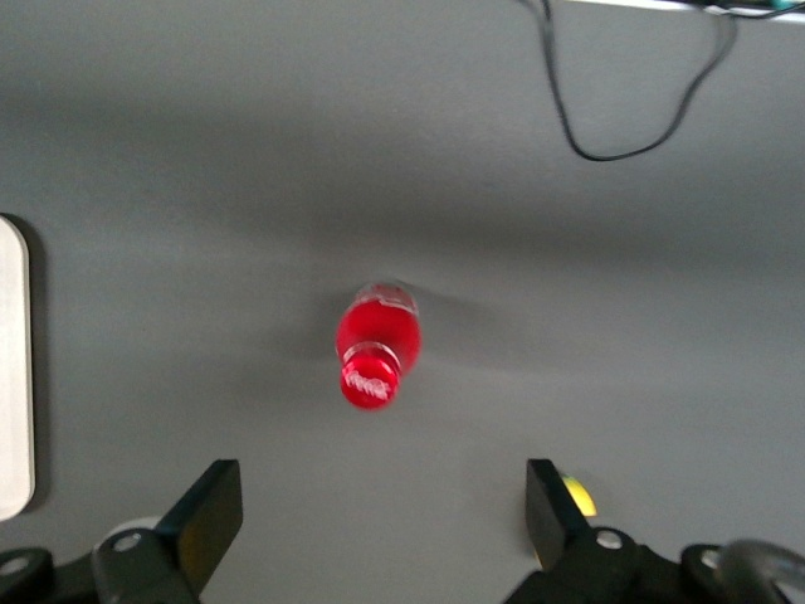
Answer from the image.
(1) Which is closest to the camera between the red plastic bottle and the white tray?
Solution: red plastic bottle
